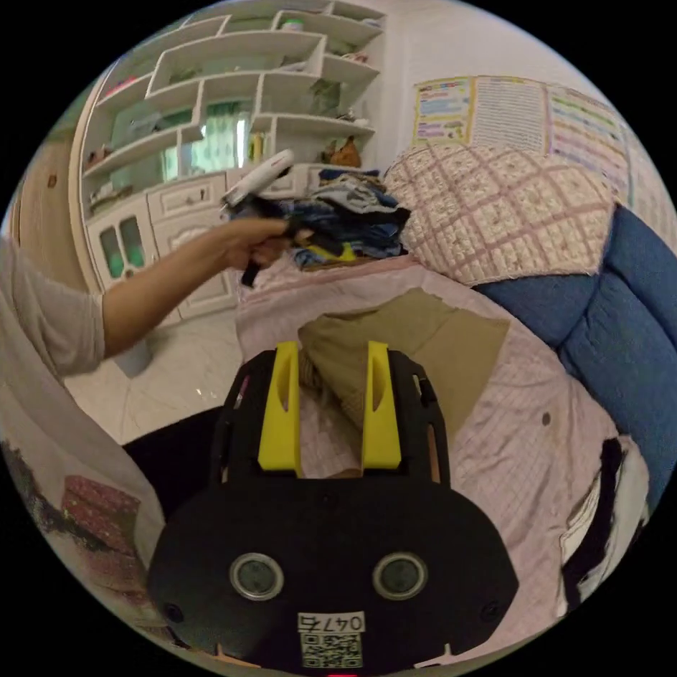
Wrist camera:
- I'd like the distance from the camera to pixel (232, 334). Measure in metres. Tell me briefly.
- Roughly 2.05 meters.
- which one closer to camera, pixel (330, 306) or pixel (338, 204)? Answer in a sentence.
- Pixel (330, 306) is closer to the camera.
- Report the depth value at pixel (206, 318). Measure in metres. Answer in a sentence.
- The depth is 2.28 meters.
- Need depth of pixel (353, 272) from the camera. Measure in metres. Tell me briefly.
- 1.06 meters or so.
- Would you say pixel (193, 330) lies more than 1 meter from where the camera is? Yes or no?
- Yes
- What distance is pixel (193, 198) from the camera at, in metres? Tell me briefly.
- About 1.40 meters from the camera.
